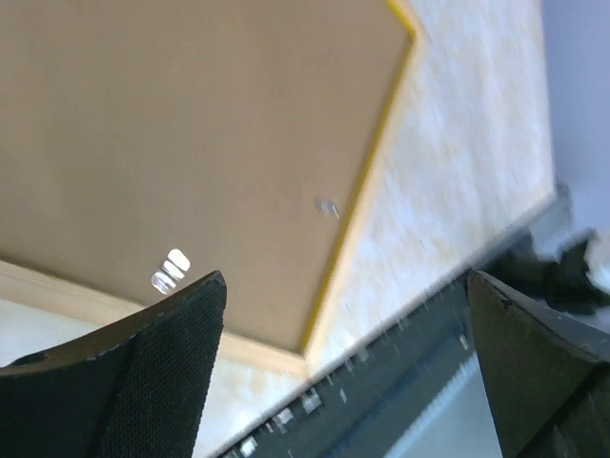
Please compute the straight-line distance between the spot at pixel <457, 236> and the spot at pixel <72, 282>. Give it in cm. 38.9 centimeters
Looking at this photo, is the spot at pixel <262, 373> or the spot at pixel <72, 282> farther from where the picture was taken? The spot at pixel <262, 373>
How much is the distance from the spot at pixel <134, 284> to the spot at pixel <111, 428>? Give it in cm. 17.2 centimeters
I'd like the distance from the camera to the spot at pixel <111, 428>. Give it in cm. 8.0 centimeters
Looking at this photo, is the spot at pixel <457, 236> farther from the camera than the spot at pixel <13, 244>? Yes
